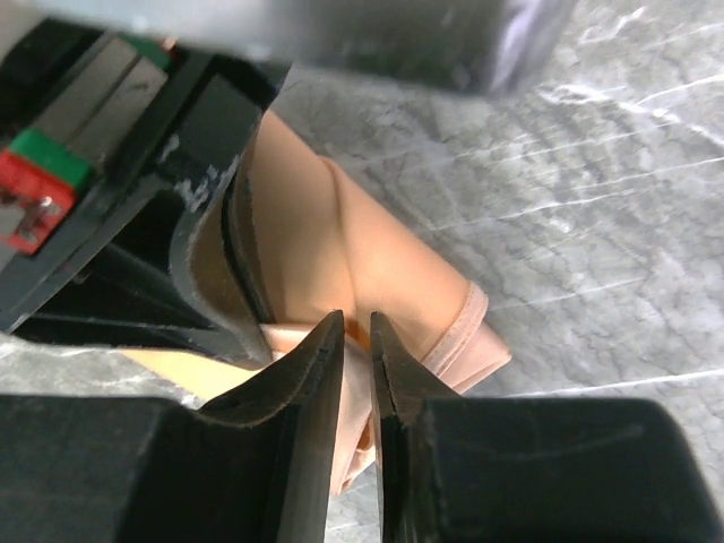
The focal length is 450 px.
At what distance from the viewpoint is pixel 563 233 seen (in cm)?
15.7

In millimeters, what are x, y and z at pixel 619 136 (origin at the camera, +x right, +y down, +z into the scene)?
(82, -44, 146)

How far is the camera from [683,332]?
16.3cm

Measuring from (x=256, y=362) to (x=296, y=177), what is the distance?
0.07 metres

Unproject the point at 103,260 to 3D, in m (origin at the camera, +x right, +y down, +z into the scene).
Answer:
(-0.067, -0.002, 0.110)

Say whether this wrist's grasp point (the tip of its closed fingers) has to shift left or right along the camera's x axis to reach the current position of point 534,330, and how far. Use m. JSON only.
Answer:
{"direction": "right", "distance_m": 0.068}

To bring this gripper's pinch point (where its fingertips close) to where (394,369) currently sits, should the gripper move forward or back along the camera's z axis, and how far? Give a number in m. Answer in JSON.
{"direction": "back", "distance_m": 0.054}

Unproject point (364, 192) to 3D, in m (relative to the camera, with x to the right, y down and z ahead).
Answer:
(-0.002, -0.026, 0.154)

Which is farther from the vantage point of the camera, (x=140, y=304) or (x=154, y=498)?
(x=140, y=304)

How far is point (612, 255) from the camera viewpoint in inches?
6.19

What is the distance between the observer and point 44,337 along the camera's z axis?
12.0 centimetres

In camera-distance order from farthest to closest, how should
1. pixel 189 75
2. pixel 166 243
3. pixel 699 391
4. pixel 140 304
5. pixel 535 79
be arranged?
pixel 699 391, pixel 535 79, pixel 140 304, pixel 166 243, pixel 189 75

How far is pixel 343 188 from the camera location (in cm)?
15.1

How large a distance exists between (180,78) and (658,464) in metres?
0.07

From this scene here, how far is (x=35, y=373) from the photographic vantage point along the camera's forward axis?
0.649ft

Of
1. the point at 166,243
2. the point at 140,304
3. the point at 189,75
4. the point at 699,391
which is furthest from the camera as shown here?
the point at 699,391

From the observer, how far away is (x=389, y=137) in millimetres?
153

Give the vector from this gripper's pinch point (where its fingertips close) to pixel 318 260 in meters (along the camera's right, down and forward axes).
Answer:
(-0.013, -0.021, 0.008)

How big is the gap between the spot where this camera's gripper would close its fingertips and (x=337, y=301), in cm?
1.4

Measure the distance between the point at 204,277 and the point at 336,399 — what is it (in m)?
0.05

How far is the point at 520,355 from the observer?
0.564ft

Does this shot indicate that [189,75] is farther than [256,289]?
No

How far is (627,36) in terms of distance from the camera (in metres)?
0.14

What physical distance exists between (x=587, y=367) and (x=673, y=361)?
31 mm

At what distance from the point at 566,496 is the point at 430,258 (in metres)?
0.12

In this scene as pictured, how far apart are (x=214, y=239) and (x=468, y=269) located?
9.7 centimetres

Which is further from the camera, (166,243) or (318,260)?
(318,260)
